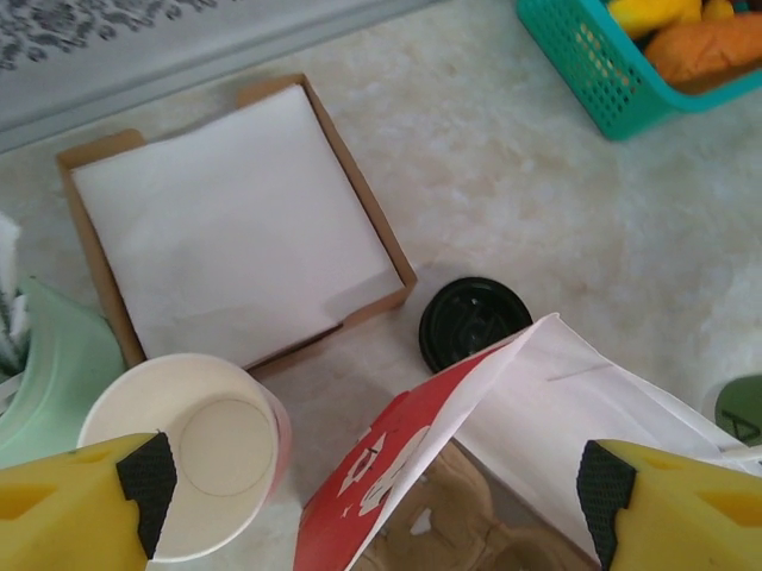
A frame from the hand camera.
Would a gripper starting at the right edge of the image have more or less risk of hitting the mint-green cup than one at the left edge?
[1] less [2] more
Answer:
[1] less
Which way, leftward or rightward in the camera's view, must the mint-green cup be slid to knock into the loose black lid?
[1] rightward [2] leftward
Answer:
[1] rightward
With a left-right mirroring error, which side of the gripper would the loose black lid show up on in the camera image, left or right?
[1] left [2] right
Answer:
[1] left
